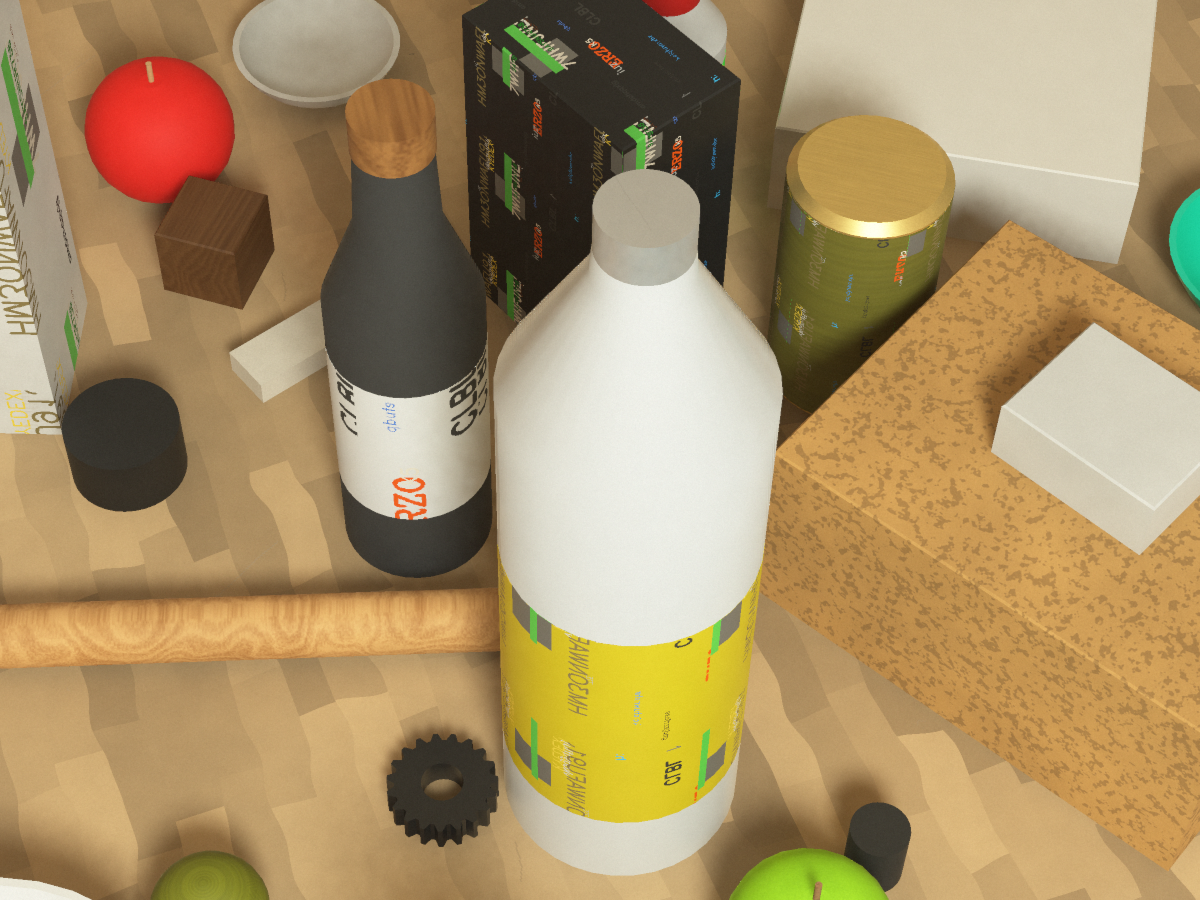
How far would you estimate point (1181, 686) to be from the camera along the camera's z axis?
852 millimetres

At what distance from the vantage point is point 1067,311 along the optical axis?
95.5cm

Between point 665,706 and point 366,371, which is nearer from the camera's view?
point 665,706

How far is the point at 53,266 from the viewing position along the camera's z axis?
1.000m

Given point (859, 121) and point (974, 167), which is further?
point (974, 167)

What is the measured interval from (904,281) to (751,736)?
0.188 m

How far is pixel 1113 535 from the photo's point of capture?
2.915ft

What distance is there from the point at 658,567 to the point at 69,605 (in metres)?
0.297

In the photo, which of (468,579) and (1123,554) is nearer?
(1123,554)

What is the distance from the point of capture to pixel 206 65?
3.808ft

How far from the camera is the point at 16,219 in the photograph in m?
0.935

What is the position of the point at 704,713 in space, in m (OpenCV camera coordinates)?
(0.035, 0.089, 0.831)

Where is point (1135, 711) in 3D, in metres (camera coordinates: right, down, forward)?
(0.187, 0.091, 0.860)

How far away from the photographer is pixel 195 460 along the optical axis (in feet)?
3.343

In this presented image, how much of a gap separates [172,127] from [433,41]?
0.163 metres

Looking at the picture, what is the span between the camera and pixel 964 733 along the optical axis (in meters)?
0.946

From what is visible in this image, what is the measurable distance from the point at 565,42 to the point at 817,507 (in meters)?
0.204
